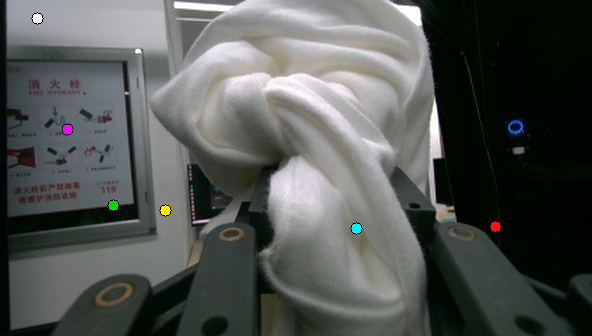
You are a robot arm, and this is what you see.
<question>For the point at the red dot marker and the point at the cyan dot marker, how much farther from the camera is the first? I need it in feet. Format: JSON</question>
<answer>{"estimate_ft": 4.4}</answer>
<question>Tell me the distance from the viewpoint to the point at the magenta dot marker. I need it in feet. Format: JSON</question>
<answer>{"estimate_ft": 4.0}</answer>
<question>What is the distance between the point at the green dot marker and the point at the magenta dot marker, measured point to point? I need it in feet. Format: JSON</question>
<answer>{"estimate_ft": 1.2}</answer>
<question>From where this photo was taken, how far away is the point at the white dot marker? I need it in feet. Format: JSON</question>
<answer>{"estimate_ft": 4.0}</answer>
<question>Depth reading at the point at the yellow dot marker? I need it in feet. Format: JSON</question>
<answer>{"estimate_ft": 4.2}</answer>
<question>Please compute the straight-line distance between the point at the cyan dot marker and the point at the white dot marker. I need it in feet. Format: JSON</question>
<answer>{"estimate_ft": 5.4}</answer>
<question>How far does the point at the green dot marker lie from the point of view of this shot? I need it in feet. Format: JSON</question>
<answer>{"estimate_ft": 4.0}</answer>
